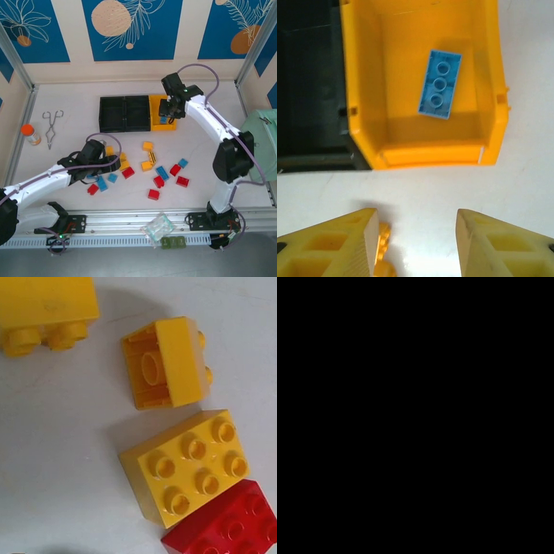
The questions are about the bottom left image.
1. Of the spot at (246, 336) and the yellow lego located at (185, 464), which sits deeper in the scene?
the spot at (246, 336)
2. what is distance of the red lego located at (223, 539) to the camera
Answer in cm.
15.9 cm
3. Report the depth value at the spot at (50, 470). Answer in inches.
5.8 in
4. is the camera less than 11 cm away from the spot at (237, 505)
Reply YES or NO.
NO
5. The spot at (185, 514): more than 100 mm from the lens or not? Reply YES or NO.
YES
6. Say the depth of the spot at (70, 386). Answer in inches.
6.0 in
